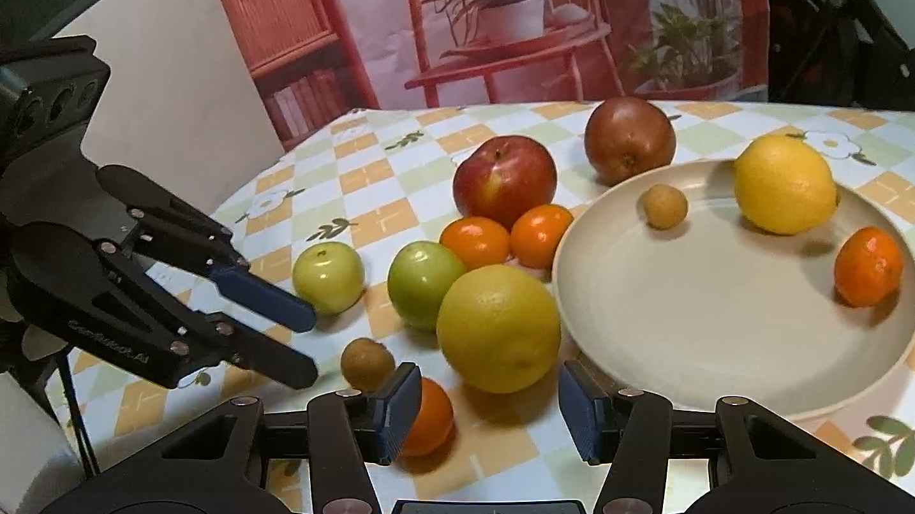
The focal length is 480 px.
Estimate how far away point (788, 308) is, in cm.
20.1
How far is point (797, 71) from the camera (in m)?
1.04
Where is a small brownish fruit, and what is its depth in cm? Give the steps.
Location: (664, 206)
Edges: (656, 184), (673, 227)
Apparent size = sqrt((673 - 656)**2 + (227 - 184)**2) = 46 px
Real size ~ 2.7 cm
Distance from the camera = focal length * real size / apparent size = 480 * 2.7 / 46 = 28.2 cm
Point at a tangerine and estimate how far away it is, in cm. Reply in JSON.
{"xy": [870, 261], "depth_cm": 16.7}
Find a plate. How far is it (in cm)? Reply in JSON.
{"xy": [696, 313], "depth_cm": 22.0}
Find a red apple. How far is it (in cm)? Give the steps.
Location: (508, 175)
Edges: (460, 210), (547, 151)
Apparent size = sqrt((547 - 460)**2 + (210 - 151)**2) = 105 px
Real size ~ 6.6 cm
Distance from the camera = focal length * real size / apparent size = 480 * 6.6 / 105 = 30.2 cm
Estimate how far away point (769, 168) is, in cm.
22.2
